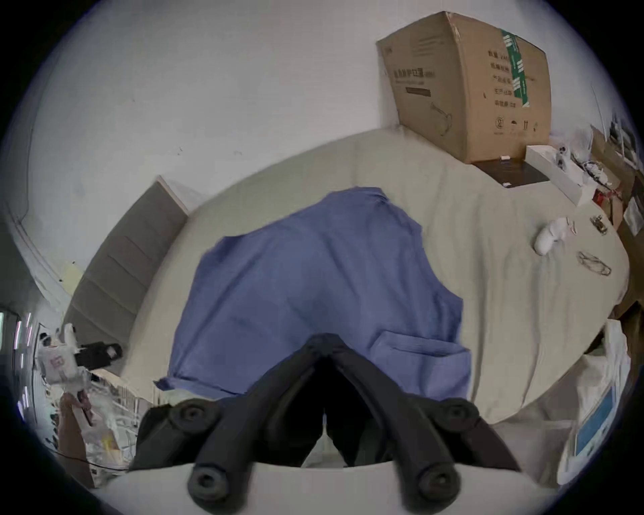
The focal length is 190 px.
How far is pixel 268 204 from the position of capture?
0.663 metres

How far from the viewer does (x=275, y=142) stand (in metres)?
0.916

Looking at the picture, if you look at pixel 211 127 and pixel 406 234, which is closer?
pixel 406 234

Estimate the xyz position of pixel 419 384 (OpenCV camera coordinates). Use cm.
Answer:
(12.8, 16.6, 19.1)

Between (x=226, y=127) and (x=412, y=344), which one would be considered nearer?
(x=412, y=344)

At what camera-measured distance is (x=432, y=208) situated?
37.9 centimetres

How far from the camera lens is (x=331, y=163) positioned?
0.701m

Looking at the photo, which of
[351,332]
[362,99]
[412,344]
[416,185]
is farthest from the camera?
[362,99]

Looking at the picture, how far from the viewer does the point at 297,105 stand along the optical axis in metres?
0.771

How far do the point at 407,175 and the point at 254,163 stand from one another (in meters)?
0.883

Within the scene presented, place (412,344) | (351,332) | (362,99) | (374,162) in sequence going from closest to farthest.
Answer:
(412,344)
(351,332)
(374,162)
(362,99)

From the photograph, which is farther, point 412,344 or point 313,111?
point 313,111

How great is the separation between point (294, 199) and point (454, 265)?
50.4cm

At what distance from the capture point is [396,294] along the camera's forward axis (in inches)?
11.20

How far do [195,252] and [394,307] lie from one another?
0.758m

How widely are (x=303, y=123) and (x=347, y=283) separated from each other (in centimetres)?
93.3

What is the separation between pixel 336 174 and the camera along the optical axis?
0.628m

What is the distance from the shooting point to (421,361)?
21.1 cm

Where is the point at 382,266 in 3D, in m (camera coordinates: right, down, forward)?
(0.106, 0.015, 0.324)

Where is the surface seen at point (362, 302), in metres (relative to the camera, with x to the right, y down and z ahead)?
(0.064, 0.072, 0.293)

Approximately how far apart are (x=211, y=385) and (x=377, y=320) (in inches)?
13.80

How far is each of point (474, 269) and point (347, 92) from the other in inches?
39.01

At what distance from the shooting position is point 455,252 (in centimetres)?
29.7
